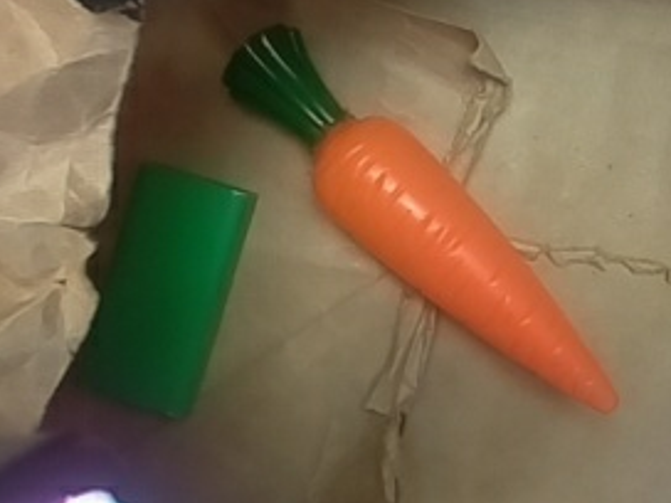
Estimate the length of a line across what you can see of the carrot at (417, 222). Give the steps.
Physical span: about 13.0 cm
Edge pixels: (241, 46), (606, 411)
Span in the image = sqrt((606 - 241)^2 + (411 - 46)^2) = 516 px
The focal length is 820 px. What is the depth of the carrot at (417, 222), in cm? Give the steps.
Depth = focal length * physical span / span in the image = 820 * 13.0 / 516 = 20.7 cm
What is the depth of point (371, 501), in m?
0.23
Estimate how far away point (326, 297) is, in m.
0.23
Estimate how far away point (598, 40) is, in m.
0.22
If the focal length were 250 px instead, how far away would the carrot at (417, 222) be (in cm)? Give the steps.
Depth = focal length * physical span / span in the image = 250 * 13.0 / 516 = 6.3 cm
